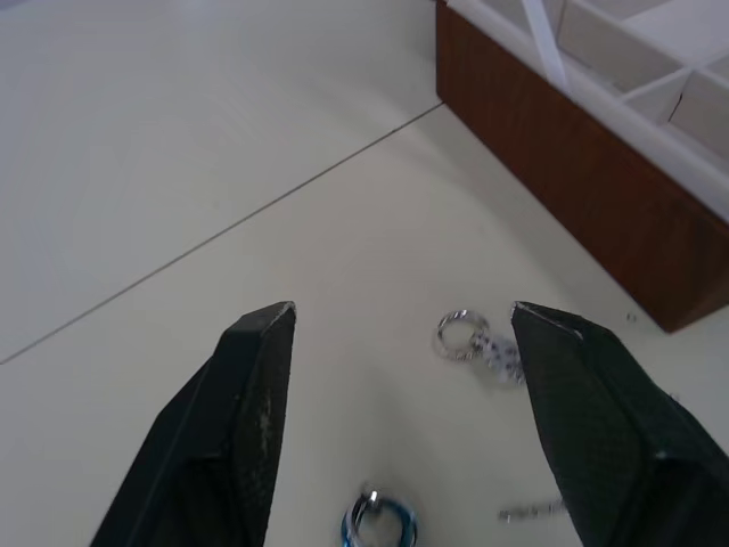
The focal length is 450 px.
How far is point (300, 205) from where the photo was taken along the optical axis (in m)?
0.231

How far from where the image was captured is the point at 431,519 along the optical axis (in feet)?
0.464

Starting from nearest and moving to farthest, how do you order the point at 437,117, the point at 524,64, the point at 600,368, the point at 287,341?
the point at 600,368, the point at 287,341, the point at 524,64, the point at 437,117

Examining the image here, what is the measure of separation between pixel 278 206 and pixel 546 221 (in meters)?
0.131

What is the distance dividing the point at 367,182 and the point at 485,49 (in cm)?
8.2

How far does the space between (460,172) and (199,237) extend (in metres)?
0.139

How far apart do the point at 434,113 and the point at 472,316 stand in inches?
5.13

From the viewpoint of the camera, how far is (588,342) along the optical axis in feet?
0.237

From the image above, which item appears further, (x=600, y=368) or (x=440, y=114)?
(x=440, y=114)

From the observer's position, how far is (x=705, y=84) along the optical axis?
0.199 m

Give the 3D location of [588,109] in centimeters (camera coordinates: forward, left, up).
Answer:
(16.2, -8.2, 6.0)

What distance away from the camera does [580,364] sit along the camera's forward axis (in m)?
0.070

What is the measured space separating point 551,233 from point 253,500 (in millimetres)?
172

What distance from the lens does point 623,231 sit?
0.165 metres

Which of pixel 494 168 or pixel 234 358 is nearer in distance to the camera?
pixel 234 358

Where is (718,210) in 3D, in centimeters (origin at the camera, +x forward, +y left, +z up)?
(13.1, -10.5, 1.9)

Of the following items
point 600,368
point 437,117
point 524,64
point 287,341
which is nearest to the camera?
point 600,368

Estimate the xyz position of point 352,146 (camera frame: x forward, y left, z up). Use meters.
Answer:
(0.248, 0.006, 0.070)

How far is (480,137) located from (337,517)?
0.609 ft

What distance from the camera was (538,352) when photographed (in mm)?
87

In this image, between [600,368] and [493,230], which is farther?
[493,230]

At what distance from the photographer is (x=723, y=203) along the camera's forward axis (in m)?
0.130

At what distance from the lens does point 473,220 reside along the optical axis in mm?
206
